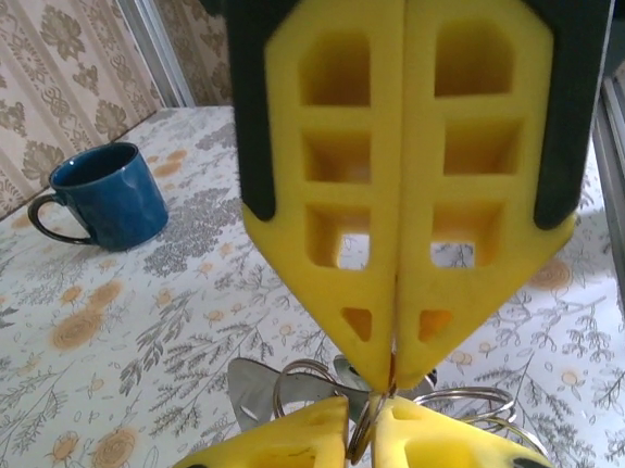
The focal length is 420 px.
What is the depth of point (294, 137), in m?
0.062
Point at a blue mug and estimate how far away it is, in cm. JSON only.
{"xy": [104, 185], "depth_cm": 39.5}
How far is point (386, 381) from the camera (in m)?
0.072
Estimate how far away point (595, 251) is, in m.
0.342
